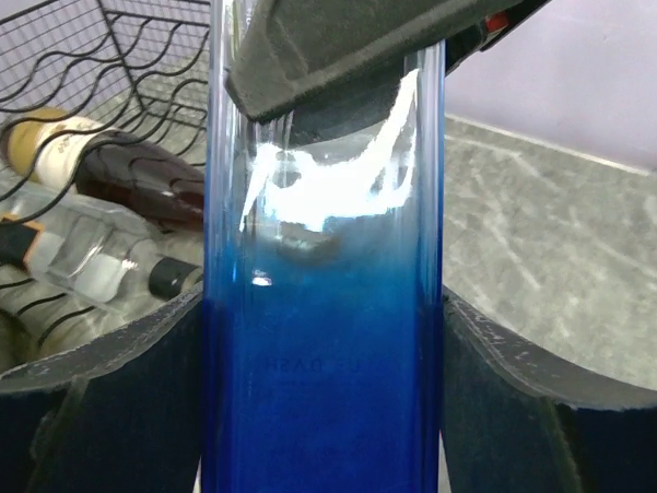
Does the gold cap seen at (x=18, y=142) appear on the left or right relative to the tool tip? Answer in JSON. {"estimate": "left"}
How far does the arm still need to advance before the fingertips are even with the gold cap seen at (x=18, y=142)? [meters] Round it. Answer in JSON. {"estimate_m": 0.24}
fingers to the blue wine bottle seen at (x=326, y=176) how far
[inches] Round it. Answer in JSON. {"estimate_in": 2}
